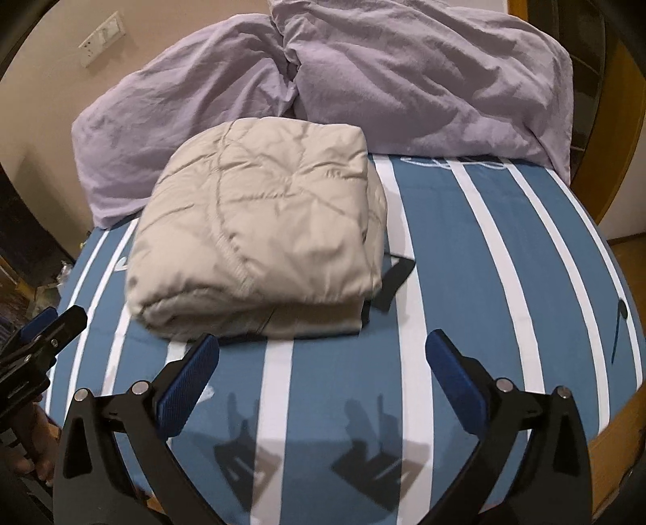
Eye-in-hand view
Is the point at (387, 252) or is the point at (414, 120) the farther one from the camera? the point at (414, 120)
What depth would a depth sensor at the camera report for the point at (160, 441)? approx. 4.3 centimetres
Distance from camera to the point at (271, 420): does it exceed 40 centimetres? nope
Check whether the point at (523, 299) lies at a greater depth than the point at (302, 92). nope
What is the distance between the camera and the point at (150, 120)? approx. 33.2 centimetres
How far is the point at (150, 120) away from the point at (387, 252)? approx. 47.8 centimetres
